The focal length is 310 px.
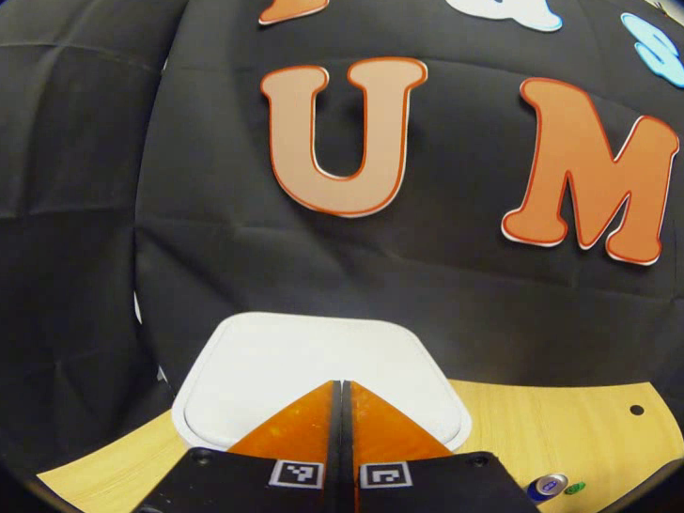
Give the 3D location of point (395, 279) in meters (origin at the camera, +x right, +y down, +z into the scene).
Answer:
(0.102, 0.051, 0.570)

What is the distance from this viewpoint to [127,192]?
626 mm

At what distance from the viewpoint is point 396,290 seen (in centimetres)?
57.8

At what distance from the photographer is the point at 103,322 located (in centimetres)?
61.2

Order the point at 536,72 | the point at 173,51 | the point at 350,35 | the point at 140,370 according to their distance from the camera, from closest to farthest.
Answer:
the point at 536,72, the point at 350,35, the point at 173,51, the point at 140,370

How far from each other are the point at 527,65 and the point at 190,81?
30.00 inches

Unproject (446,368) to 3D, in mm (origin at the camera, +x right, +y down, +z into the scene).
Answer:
(232, 288, 601)

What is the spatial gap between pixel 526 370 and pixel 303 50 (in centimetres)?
92.6

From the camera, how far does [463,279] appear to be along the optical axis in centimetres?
52.4

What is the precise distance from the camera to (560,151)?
38.7 cm

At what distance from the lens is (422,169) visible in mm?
489

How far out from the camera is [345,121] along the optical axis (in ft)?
1.683

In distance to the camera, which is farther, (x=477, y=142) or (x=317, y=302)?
(x=317, y=302)

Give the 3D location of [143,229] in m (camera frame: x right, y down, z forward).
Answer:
(-0.530, -0.072, 0.673)

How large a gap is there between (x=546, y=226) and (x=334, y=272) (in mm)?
422

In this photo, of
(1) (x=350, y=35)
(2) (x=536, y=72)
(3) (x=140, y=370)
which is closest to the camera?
(2) (x=536, y=72)

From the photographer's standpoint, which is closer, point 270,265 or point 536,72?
point 536,72

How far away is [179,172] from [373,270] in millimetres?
520

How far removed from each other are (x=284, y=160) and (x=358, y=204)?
187mm

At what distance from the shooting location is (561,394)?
0.507 meters

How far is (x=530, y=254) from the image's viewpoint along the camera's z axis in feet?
1.526

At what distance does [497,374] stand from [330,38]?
0.897 m

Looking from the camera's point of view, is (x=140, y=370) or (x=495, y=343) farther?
(x=140, y=370)
